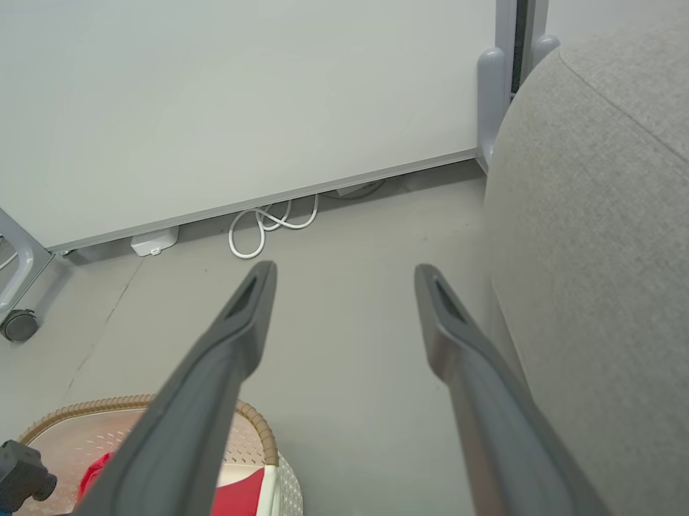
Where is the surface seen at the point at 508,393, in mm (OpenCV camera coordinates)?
(30, 25, 65)

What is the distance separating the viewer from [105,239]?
2.441 ft

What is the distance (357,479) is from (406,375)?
0.134m

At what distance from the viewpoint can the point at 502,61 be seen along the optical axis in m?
0.518

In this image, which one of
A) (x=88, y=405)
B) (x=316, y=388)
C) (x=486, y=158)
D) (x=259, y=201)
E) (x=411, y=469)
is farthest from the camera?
(x=259, y=201)

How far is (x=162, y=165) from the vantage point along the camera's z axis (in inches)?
24.67

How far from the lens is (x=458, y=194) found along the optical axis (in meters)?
0.673

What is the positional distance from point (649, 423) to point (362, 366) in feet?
1.196

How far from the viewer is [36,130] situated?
22.31 inches

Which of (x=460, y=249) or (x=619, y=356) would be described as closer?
(x=619, y=356)

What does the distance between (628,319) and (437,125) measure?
512 mm

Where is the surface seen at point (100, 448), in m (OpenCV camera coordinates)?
(-0.274, 0.214, 0.385)

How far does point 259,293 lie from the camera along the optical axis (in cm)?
9.1

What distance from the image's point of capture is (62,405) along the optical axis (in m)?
0.553

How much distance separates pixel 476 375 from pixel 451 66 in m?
0.572

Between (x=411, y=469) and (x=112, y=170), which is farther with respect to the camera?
(x=112, y=170)

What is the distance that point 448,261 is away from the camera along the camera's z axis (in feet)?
1.867
